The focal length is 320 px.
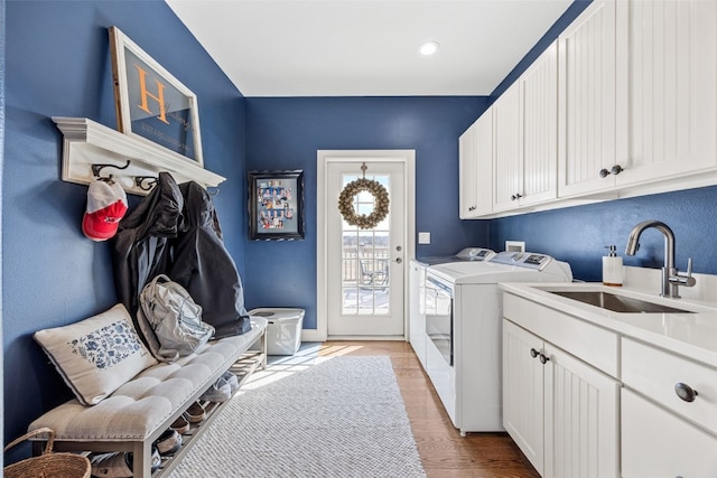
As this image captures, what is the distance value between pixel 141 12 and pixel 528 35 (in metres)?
2.59

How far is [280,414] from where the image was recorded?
2.06 metres

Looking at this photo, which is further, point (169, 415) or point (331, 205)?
point (331, 205)

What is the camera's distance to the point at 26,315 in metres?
1.19

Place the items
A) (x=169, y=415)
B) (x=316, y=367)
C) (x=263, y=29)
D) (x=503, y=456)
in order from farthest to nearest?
(x=316, y=367) > (x=263, y=29) > (x=503, y=456) > (x=169, y=415)

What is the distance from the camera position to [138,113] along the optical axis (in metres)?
1.73

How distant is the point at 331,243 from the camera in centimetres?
353

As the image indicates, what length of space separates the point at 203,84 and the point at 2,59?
2.17 m

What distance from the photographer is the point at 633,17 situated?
4.00 feet

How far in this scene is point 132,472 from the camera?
1.19 m

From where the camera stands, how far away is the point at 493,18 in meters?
2.20

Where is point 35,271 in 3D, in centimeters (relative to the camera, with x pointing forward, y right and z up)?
(123, -124, -12)

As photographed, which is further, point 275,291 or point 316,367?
point 275,291

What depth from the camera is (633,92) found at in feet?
4.03

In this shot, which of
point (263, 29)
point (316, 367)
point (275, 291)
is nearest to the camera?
point (263, 29)

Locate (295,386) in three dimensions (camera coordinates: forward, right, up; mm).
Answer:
(2428, -481, -1125)

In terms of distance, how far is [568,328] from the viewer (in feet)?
4.09

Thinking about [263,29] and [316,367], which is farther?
[316,367]

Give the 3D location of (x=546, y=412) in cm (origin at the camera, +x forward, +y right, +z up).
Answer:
(139, 82, -76)

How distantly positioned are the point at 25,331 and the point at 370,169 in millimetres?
2910

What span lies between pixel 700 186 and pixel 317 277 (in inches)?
114

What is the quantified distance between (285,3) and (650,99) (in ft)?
6.79

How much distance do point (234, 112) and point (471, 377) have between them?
10.2 ft
